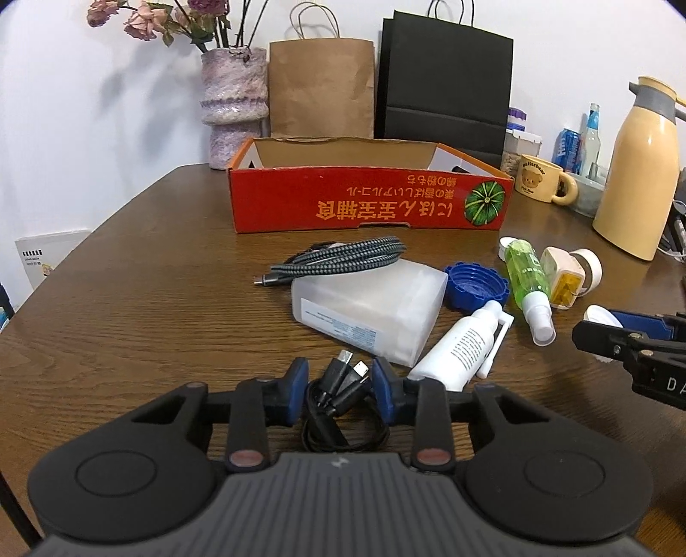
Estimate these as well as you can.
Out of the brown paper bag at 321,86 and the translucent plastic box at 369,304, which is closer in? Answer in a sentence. The brown paper bag at 321,86 and the translucent plastic box at 369,304 differ in depth, and the closer of them is the translucent plastic box.
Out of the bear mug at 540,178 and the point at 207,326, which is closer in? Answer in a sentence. The bear mug at 540,178 and the point at 207,326 differ in depth, and the closer of them is the point at 207,326.
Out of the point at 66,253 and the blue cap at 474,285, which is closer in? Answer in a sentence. The point at 66,253 and the blue cap at 474,285 differ in depth, and the closer of them is the blue cap at 474,285.
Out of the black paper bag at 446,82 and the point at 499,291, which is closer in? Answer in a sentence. The black paper bag at 446,82 and the point at 499,291 differ in depth, and the closer of them is the point at 499,291.
